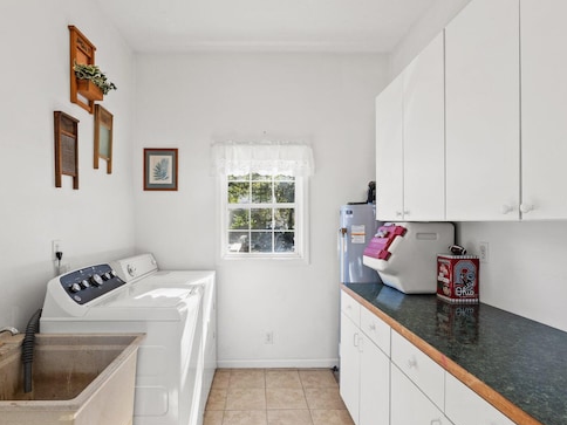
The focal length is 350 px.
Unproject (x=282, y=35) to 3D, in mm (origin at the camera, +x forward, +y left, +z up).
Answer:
(3054, 13, 1526)

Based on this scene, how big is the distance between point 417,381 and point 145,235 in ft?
8.40

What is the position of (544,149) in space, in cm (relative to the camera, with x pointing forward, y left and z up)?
(122, -85, 21)

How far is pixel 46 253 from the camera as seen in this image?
1.82 metres

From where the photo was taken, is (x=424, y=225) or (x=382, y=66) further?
(x=382, y=66)

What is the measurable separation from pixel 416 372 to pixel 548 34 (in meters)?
1.31

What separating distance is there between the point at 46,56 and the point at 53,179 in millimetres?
659

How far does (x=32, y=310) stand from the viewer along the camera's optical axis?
1.72 metres

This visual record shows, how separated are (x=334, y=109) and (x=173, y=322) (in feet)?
8.10

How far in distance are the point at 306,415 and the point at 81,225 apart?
205cm

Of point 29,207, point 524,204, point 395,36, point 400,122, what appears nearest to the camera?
point 524,204

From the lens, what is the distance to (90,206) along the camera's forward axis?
234cm

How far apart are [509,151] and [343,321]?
5.42 feet

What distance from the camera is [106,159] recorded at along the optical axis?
102 inches

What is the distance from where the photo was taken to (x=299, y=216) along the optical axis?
342cm

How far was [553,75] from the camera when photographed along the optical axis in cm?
117

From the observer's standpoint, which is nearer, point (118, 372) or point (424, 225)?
point (118, 372)

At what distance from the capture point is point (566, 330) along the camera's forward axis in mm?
1573

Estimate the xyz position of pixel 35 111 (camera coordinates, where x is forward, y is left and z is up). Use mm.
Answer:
(1728, 1271, 516)

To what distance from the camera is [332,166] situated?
3367mm

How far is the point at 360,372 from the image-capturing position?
7.21 ft

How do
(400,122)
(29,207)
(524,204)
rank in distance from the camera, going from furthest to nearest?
(400,122) → (29,207) → (524,204)

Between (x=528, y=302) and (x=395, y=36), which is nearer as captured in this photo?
(x=528, y=302)
